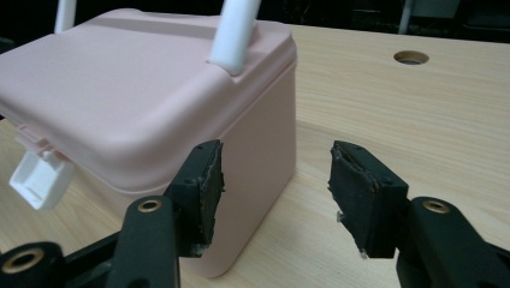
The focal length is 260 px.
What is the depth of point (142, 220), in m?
0.06
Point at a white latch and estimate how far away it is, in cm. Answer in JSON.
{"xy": [41, 178], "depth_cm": 16.2}
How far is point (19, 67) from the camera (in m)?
0.19
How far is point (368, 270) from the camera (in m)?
0.20
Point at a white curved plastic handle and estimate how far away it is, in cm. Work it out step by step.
Location: (229, 60)
Endpoints: (216, 30), (249, 38)
Size in the image = √((249 - 216)² + (38 - 30)²) = 34 px
Physical size ≈ 1.8 cm
Depth = focal length × physical size / size in the image = 260 × 1.8 / 34 = 13.8 cm
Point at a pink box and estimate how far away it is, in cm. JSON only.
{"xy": [117, 97], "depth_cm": 13.3}
